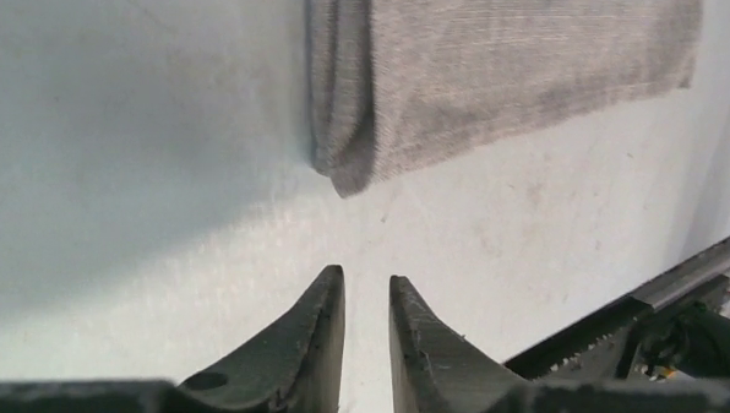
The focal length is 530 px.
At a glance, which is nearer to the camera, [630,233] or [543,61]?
[543,61]

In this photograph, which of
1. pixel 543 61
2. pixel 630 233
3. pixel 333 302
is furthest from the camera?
pixel 630 233

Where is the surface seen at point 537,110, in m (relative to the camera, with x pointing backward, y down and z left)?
(-0.235, -0.042, -0.077)

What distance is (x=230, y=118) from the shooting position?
0.490ft

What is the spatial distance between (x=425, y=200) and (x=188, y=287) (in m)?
0.099

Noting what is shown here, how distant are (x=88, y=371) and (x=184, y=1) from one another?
10.4cm

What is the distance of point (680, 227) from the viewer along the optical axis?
1.367 feet

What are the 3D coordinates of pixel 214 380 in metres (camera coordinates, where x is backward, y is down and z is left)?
(-0.075, 0.025, 0.022)

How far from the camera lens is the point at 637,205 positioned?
0.348 meters

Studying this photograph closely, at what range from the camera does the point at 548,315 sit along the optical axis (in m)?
0.320

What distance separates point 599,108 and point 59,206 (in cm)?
24.4

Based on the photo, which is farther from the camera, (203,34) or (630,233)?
(630,233)

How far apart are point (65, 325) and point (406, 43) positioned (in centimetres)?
13.3

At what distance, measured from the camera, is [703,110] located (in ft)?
1.199

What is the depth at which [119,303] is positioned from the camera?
0.146 meters

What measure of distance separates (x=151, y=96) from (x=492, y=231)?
0.169m

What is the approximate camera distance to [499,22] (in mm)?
202

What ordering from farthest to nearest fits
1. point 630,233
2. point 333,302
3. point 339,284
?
1. point 630,233
2. point 339,284
3. point 333,302

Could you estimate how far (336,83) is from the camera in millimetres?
167

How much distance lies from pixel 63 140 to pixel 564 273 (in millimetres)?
275

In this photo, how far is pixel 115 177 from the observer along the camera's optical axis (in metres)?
0.135

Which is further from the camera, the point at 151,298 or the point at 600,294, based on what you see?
the point at 600,294

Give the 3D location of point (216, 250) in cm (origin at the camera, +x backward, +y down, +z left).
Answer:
(-16.0, 1.4, 4.5)
